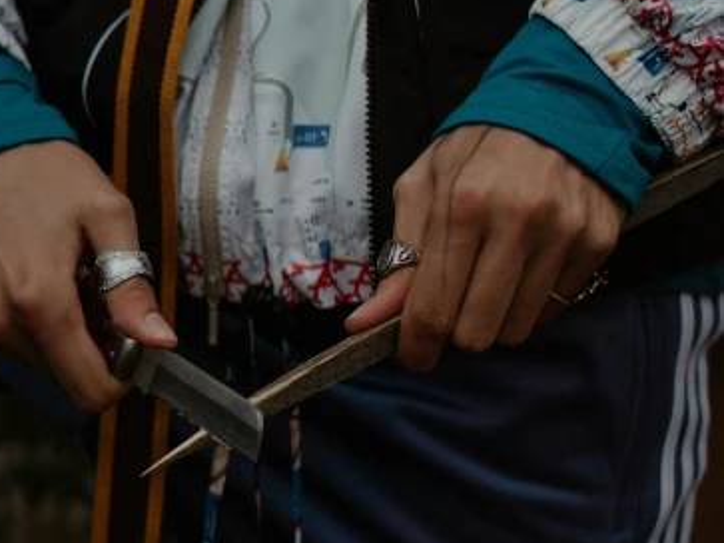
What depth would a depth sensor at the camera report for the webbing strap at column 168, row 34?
1.26 meters

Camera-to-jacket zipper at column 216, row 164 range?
1.26 meters

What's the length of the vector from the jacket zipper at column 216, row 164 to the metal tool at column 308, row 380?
0.17 meters

